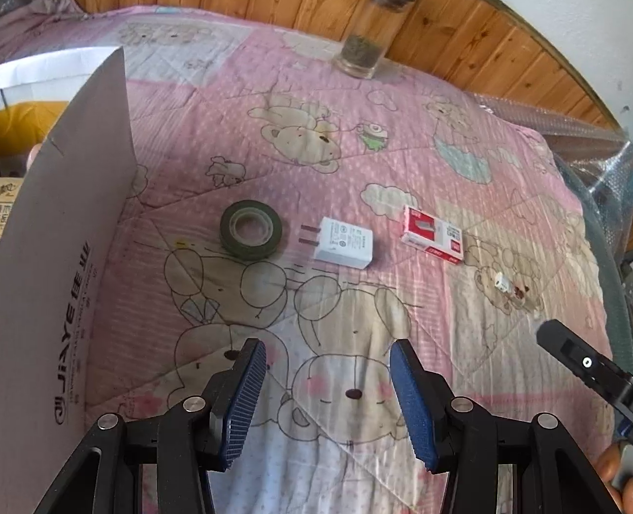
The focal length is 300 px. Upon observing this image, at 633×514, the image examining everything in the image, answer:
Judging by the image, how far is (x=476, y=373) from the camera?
9.34 inches

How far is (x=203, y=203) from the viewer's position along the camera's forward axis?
0.23m

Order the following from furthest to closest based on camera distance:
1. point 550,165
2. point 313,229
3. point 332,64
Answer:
point 550,165 → point 332,64 → point 313,229

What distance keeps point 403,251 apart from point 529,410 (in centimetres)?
22.7

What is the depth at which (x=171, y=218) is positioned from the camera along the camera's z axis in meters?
0.22

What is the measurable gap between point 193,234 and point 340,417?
0.17 m

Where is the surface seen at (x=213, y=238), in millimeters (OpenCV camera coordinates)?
(-78, -14, 222)

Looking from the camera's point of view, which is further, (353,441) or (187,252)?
(187,252)

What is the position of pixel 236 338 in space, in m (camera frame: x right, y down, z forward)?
(-0.054, 0.055, 0.195)

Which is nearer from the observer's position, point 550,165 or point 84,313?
point 84,313

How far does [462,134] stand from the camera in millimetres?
426

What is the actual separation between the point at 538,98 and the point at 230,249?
0.72 m

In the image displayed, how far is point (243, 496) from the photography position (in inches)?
5.72

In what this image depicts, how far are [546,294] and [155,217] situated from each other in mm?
457

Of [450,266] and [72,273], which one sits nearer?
[72,273]

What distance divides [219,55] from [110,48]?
26.0cm

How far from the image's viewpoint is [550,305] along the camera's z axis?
0.32m

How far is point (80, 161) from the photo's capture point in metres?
0.12

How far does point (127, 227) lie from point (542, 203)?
0.60 m

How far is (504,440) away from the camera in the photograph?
60 mm

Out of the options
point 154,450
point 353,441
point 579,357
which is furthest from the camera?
point 353,441

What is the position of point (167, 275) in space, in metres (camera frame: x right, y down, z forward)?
(-0.106, 0.013, 0.198)

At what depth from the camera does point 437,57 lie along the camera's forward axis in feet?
1.53
